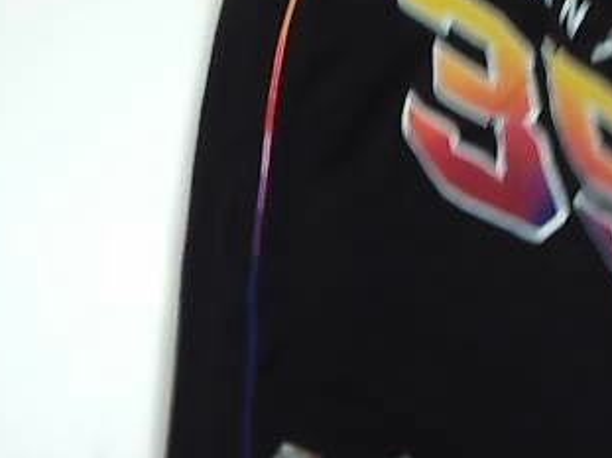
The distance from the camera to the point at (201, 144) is 313mm.
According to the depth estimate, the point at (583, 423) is 364mm from the camera.
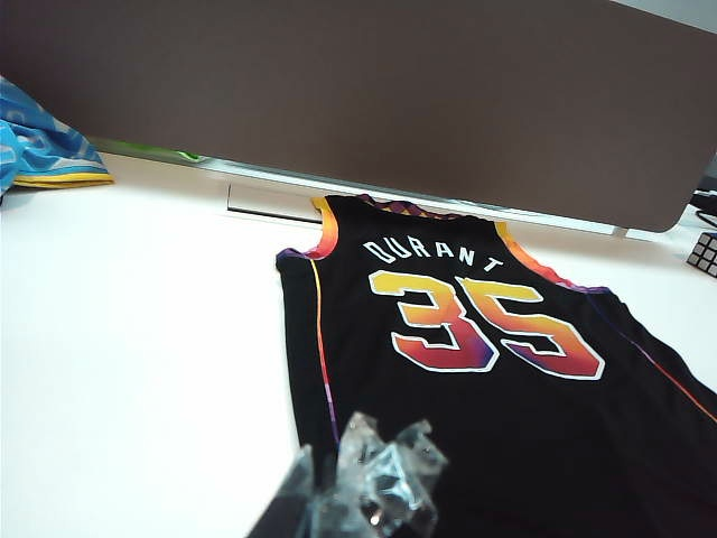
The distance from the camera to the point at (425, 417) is 374mm.
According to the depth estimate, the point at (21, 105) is 573mm from the camera.
